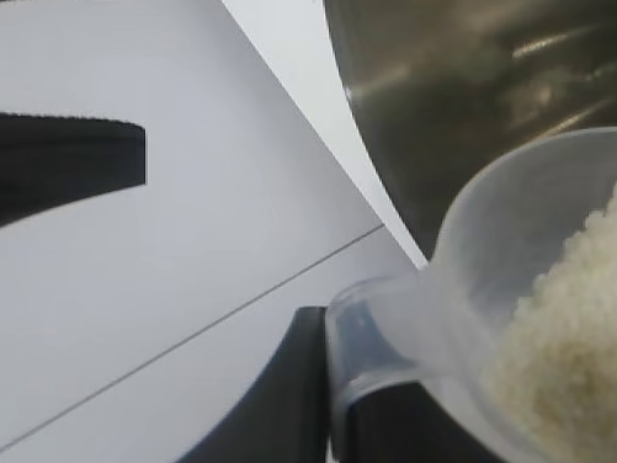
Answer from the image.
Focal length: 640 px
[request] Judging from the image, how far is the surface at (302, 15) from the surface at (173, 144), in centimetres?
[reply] 22.1 cm
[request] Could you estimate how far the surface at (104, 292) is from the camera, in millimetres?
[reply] 541 mm
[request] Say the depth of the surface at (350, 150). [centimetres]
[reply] 47.7 cm
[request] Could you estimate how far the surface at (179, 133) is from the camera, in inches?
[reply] 24.4 in
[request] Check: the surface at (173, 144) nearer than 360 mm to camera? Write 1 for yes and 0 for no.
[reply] 0
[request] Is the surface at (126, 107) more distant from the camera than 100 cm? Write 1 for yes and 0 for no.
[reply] 0
